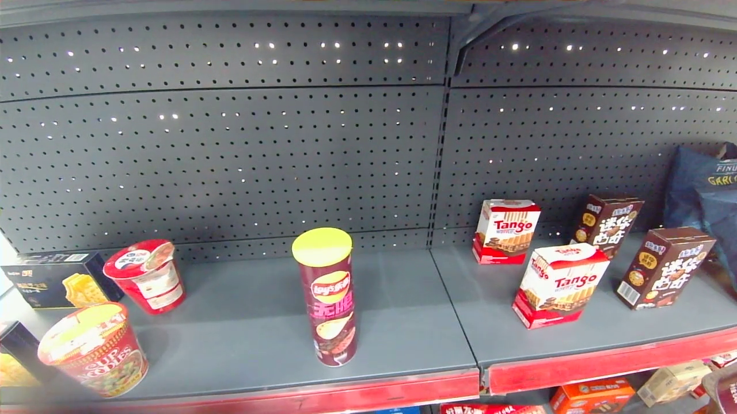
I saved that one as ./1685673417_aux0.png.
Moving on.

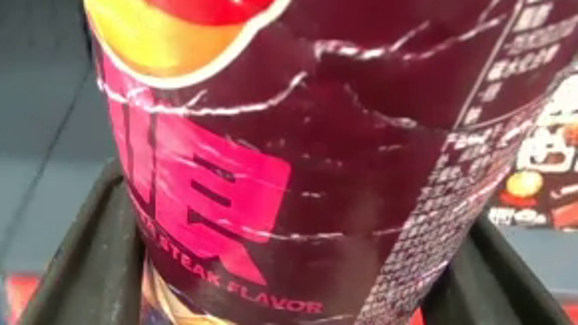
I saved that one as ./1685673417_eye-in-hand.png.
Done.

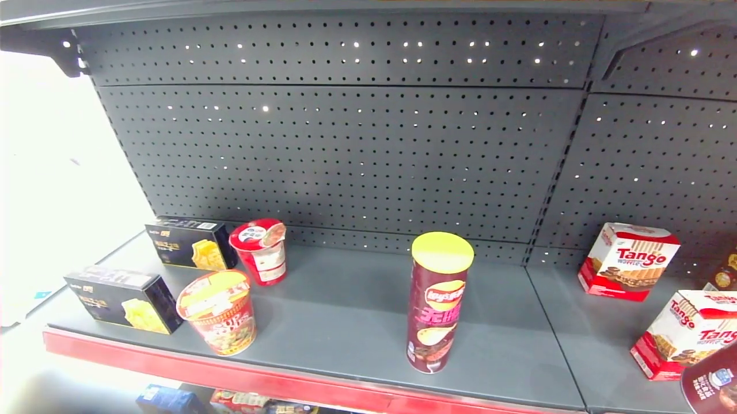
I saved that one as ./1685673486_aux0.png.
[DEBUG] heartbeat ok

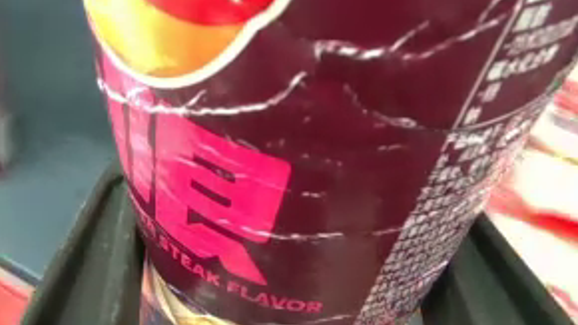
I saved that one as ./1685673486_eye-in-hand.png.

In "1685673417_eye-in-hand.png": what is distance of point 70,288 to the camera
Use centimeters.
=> about 9.1 centimetres
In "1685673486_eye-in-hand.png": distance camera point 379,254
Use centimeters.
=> about 8.2 centimetres
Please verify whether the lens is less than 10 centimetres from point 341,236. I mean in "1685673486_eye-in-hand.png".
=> yep
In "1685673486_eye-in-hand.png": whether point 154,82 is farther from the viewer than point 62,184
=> nope
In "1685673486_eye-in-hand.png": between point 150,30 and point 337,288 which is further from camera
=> point 337,288
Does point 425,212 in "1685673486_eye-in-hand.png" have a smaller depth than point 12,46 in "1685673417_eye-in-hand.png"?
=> yep
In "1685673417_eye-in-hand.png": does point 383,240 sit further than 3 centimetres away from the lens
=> yep
